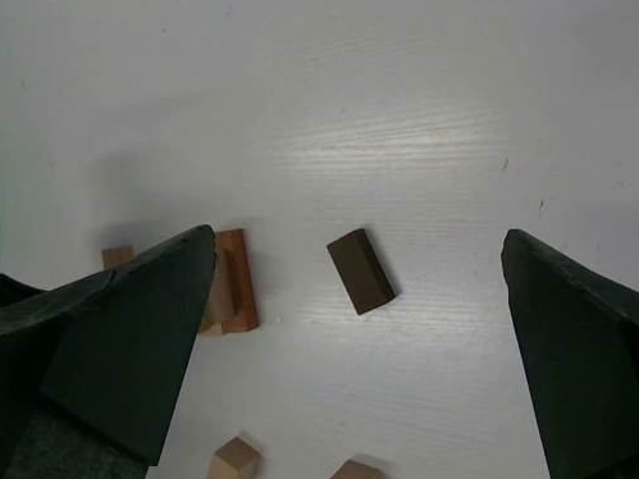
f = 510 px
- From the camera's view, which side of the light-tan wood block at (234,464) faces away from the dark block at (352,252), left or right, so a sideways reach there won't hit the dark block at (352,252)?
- left
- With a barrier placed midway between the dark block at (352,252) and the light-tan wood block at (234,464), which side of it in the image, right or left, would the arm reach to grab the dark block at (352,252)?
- right
